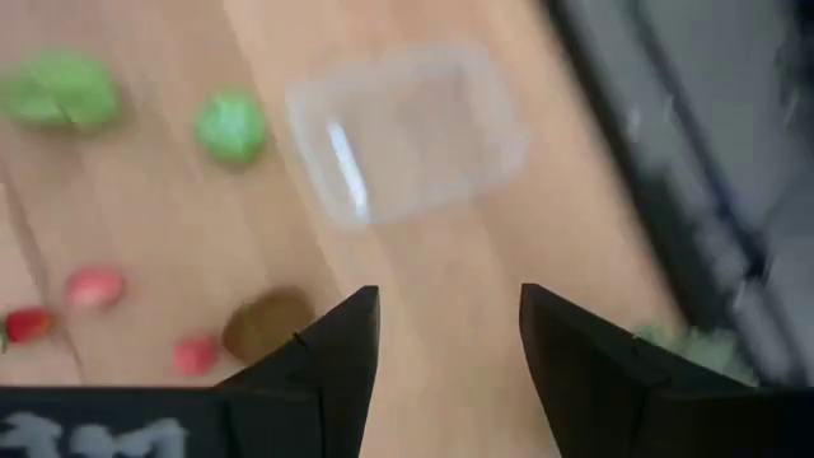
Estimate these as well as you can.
[request] How much approach distance remains between the fingertips and the kiwi? Reply in plain English.
[reply] The kiwi: 14.6 cm.
[request] Is the kiwi rightward of where the gripper currently is? (yes/no)
[reply] no
[request] For the fingers to point straight at the tupperware, how much horizontal and vertical travel is needed? Reply in plain English.
[reply] Roughly 1.3 cm left and 1.0 cm up.
